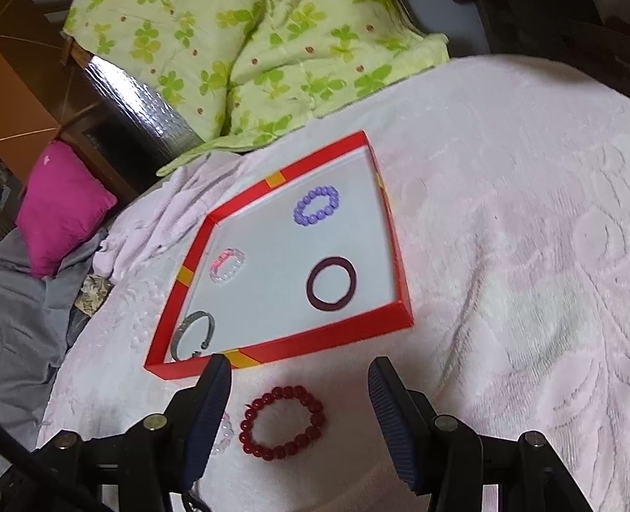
- Could you estimate how far pixel (131, 283) is from the camera? Give it in centimetres. Format: JSON
- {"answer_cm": 59.3}
- Estimate the distance between the camera and pixel (120, 213). Give it in centimetres. Format: JSON
- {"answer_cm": 83.4}
- Which is farther out, pixel (315, 353) or pixel (252, 79)? Format: JSON
- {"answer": "pixel (252, 79)"}
- Are the camera and pixel (444, 268) separated by more than 40 cm? Format: JSON
- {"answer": false}
